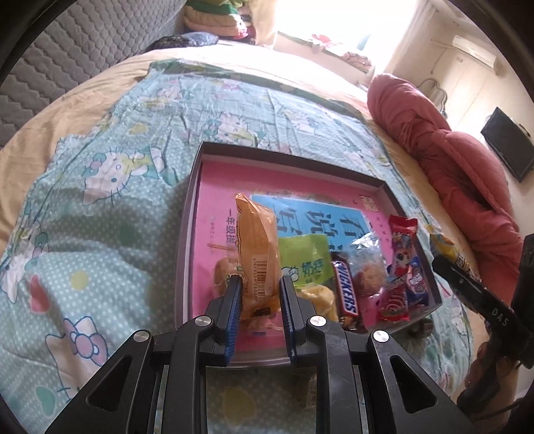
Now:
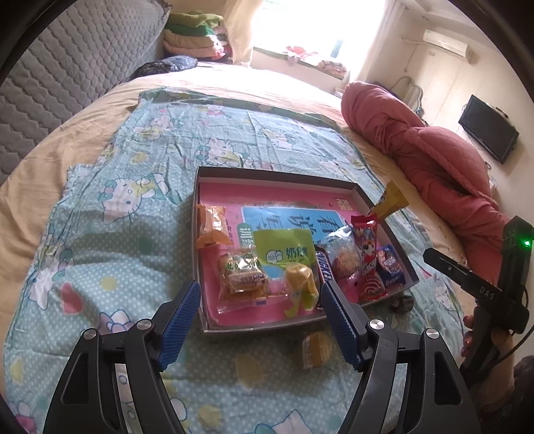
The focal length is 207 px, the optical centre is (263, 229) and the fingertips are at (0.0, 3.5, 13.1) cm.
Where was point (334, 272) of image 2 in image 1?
[357, 290]
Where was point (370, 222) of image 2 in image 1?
[410, 227]
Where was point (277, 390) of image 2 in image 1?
[270, 427]
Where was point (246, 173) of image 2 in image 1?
[259, 154]
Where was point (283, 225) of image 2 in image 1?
[299, 222]
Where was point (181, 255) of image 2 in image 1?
[167, 251]
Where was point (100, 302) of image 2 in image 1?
[66, 305]
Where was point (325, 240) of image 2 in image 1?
[348, 248]
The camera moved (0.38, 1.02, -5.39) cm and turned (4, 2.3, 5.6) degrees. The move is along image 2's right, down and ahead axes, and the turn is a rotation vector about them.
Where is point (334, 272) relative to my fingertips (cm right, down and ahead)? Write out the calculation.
Same point in image 1: (357, 290)
Lens distortion: noticeable, but triangulation still works here
Corrected for the turn = (357, 290) rotated by (-4, -2.3, -5.6) degrees = (355, 296)
Parallax in y = 296 - 272 = 24 px
Pixels from centre = 296 - 229 = 67 px
Depth = (focal length * move down - pixels from centre * move ahead) / parallax = (207 * 1.02 - 67 * (-5.39)) / 24 = (211.14 - (-361.13)) / 24 = 572.27 / 24 = 23.8 cm
Right of the camera ≈ 8.8 cm
Down from the camera ≈ 5.3 cm
From the fingertips = (right, down, depth) - fingertips = (8.8, 5.3, 23.8) - (0.0, 3.5, 13.1) = (8.8, 1.8, 10.7) cm
Between the fingers? no
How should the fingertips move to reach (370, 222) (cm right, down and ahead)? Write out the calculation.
Same point in image 1: (410, 227)
Lens distortion: too large to triangulate
Depth ≈ 24.7 cm
Right of the camera ≈ 14.2 cm
Down from the camera ≈ -0.9 cm
From the fingertips = (right, down, depth) - fingertips = (14.2, -0.9, 24.7) - (0.0, 3.5, 13.1) = (14.2, -4.4, 11.6) cm
Between the fingers? no
